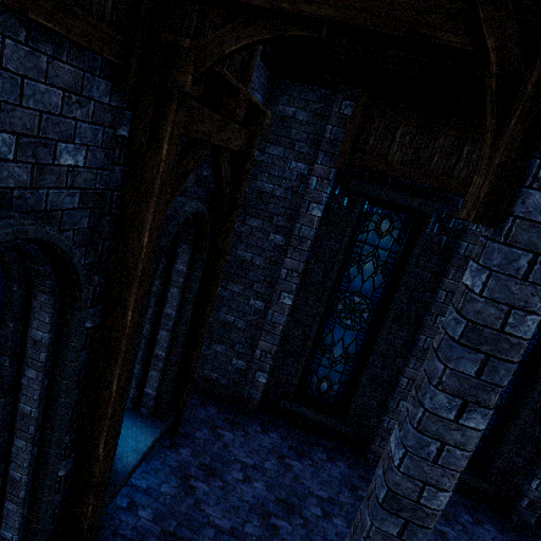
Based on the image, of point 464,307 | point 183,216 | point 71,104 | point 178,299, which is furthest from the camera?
point 178,299

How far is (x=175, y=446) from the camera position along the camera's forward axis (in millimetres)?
7390

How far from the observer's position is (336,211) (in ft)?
26.3

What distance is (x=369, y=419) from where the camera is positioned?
877 cm

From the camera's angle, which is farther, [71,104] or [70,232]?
[70,232]

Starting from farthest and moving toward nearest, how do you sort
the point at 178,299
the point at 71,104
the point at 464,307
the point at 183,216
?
the point at 178,299 → the point at 183,216 → the point at 464,307 → the point at 71,104

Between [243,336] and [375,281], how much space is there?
3.09 meters

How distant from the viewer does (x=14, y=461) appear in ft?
12.1

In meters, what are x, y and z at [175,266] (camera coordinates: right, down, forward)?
(-1.55, -0.06, 6.20)

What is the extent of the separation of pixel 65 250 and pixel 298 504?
6356 millimetres

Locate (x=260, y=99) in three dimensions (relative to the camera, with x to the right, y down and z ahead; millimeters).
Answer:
(-203, -3202, 7294)

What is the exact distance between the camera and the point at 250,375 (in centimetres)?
883

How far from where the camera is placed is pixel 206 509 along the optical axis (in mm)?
6331

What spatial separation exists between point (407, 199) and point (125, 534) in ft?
23.7

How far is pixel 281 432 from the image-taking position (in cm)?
877

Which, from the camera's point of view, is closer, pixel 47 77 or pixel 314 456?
pixel 47 77

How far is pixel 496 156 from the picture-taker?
9.52ft

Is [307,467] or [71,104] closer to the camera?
[71,104]

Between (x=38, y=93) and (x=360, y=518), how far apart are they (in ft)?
14.8

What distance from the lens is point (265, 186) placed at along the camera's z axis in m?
7.96

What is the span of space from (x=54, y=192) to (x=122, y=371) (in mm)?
2154

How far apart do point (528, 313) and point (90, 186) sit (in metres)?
3.60

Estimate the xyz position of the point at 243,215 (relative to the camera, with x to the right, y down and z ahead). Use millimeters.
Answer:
(-586, -1155, 8173)
